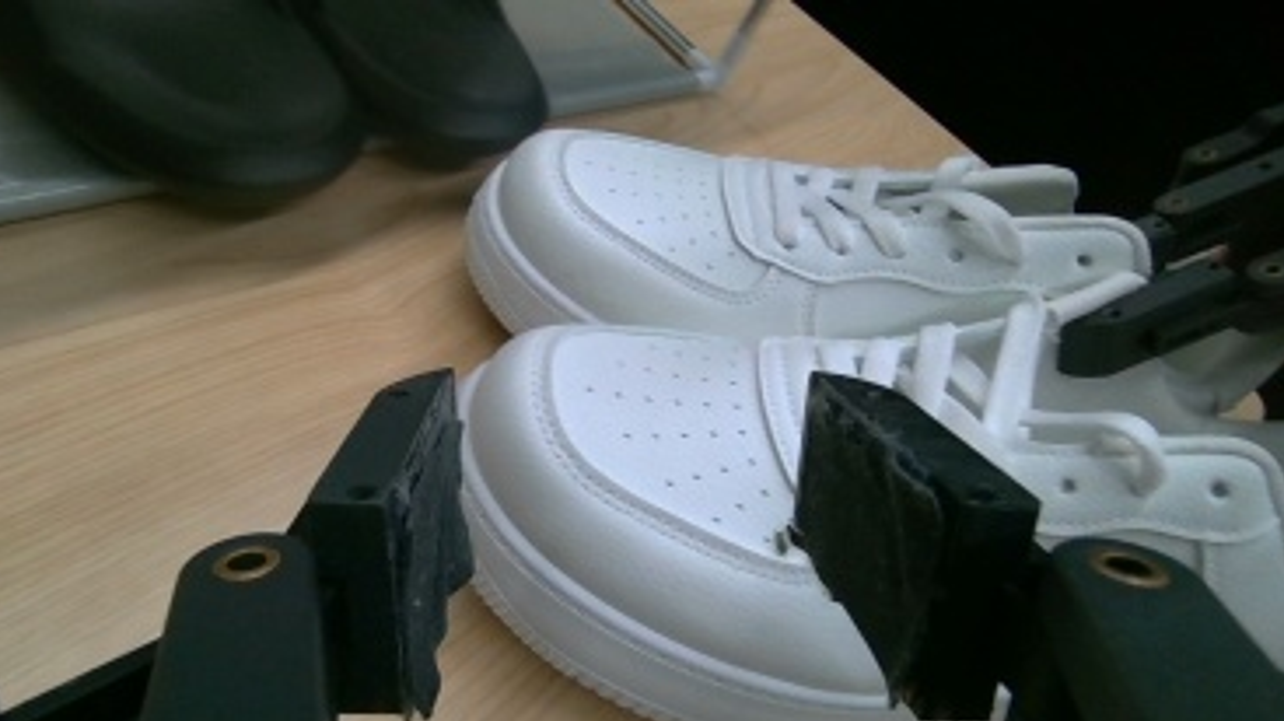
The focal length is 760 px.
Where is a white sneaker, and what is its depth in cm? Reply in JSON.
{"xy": [631, 232], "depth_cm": 23.4}
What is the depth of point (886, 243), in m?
0.238
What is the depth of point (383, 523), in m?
0.073
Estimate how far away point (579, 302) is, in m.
0.238
